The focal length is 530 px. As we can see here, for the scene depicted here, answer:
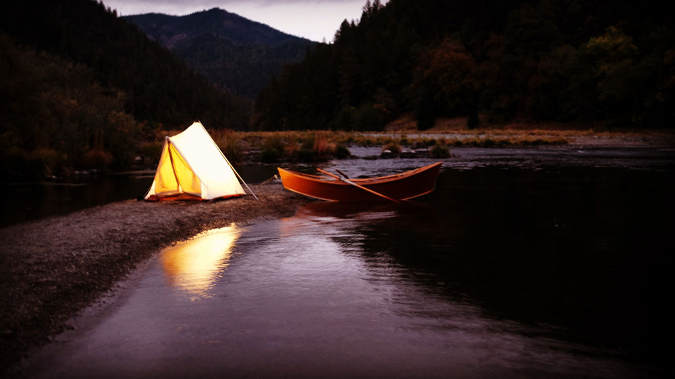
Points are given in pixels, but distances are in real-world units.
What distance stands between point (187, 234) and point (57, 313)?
5.24 meters

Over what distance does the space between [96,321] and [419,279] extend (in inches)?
187

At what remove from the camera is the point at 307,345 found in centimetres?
600

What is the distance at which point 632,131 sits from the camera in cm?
6372

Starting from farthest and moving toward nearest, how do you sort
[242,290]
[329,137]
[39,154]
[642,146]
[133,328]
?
[329,137] > [642,146] > [39,154] > [242,290] > [133,328]

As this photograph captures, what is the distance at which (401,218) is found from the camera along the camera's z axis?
14.5 meters

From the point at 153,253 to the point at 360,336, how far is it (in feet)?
17.6

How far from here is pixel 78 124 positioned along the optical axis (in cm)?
2791

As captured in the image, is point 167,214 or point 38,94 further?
point 38,94

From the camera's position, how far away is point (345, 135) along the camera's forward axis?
65.6m

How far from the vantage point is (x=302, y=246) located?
1104 cm

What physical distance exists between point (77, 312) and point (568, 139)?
56.9 metres

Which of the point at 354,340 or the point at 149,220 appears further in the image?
the point at 149,220

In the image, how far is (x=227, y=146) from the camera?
3186 cm

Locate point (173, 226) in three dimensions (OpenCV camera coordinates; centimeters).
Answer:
(-372, 83, 1211)

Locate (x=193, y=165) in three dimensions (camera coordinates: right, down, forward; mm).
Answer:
(-4125, -686, 15312)

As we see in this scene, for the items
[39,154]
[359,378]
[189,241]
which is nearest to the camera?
[359,378]

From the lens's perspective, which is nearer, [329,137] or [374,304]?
[374,304]

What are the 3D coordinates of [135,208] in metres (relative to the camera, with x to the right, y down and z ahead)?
(-5.28, 0.48, 13.97)

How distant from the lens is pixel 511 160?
35.9 m

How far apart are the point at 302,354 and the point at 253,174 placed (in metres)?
22.0

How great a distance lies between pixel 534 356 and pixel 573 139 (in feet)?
185

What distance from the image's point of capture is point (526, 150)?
47.2 metres
